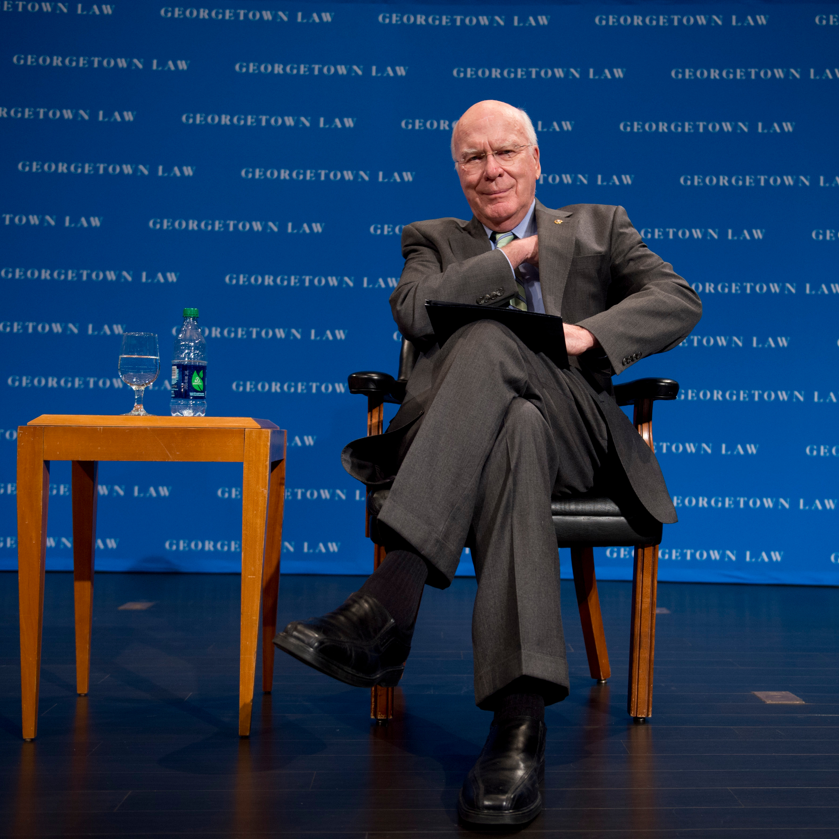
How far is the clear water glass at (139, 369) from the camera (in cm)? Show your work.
Edges: (139, 332), (139, 415)
Actual size ≈ 15.9 cm
Size in pixels = 415 − 332 = 83 px
Focal length ≈ 820 px
Depth = focal length × actual size ÷ size in pixels = 820 × 15.9 ÷ 83 = 157.1 cm
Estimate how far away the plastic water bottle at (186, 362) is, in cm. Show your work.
Edges: (189, 307), (187, 416)
Actual size ≈ 21.2 cm
Size in pixels = √((189 − 187)² + (416 − 307)²) = 109 px
Depth = focal length × actual size ÷ size in pixels = 820 × 21.2 ÷ 109 = 159.5 cm
